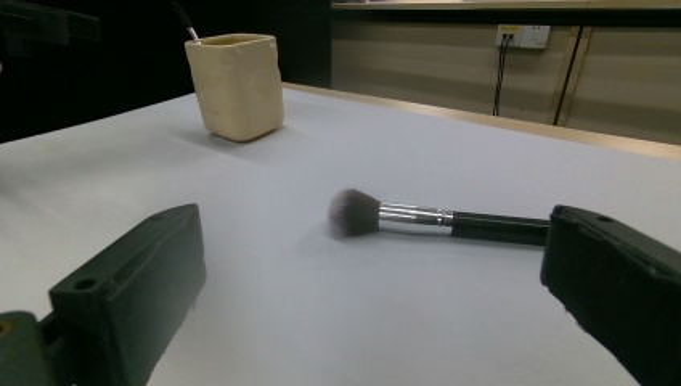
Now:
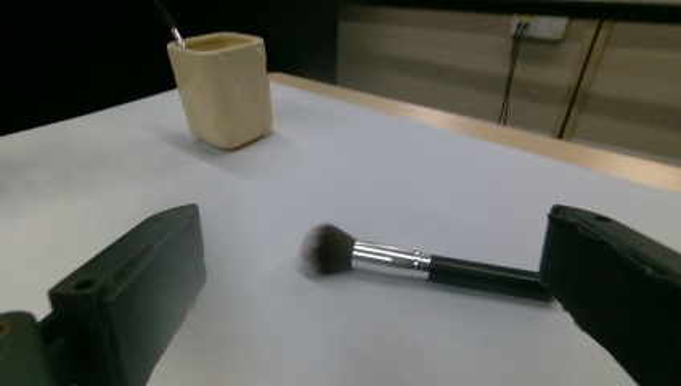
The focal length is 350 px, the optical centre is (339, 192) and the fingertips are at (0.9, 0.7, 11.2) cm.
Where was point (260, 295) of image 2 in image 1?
[292, 255]
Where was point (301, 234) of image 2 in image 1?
[325, 201]
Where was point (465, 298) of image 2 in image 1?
[488, 248]
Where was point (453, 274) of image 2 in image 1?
[476, 227]
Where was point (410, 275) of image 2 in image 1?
[434, 231]
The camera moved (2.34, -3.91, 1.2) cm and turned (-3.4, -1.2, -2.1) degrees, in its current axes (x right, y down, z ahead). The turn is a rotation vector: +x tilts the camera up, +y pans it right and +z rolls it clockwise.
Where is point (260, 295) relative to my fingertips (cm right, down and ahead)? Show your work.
In image 1: (292, 255)
Lens distortion: small
Corrected for the turn = (292, 255) rotated by (3.4, 1.2, 2.1) degrees = (298, 232)
Disparity in y = 232 - 295 = -63 px
Pixels from centre = 232 - 192 = 40 px
Depth = (focal length * move down - pixels from centre * move ahead) / disparity = (350 * (-3.91) - 40 * 1.2) / (-63) = (-1368.5 - 48) / (-63) = -1416.5 / (-63) = 22.5 cm
Right of the camera = (x - centre x) * depth / focal length = (260 - 339) * 22.5 / 350 = -5.1 cm
Down from the camera = (y - centre y) * depth / focal length = (295 - 192) * 22.5 / 350 = 6.6 cm
From the fingertips = (right, down, depth) - fingertips = (-5.1, 6.6, 22.5) - (0.9, 0.7, 11.2) = (-6.0, 5.9, 11.3) cm
Is that point where the fingertips would close? no
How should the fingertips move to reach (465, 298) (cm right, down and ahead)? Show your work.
In image 1: (488, 248)
Lens distortion: small
Corrected for the turn = (488, 248) rotated by (3.4, 1.2, 2.1) degrees = (494, 233)
Disparity in y = 233 - 298 = -65 px
Pixels from centre = 233 - 192 = 41 px
Depth = (focal length * move down - pixels from centre * move ahead) / disparity = (350 * (-3.91) - 41 * 1.2) / (-65) = (-1368.5 - 49.2) / (-65) = -1417.7 / (-65) = 21.8 cm
Right of the camera = (x - centre x) * depth / focal length = (465 - 339) * 21.8 / 350 = 7.8 cm
Down from the camera = (y - centre y) * depth / focal length = (298 - 192) * 21.8 / 350 = 6.6 cm
From the fingertips = (right, down, depth) - fingertips = (7.8, 6.6, 21.8) - (0.9, 0.7, 11.2) = (6.9, 5.9, 10.6) cm
Is that point where the fingertips would close? no
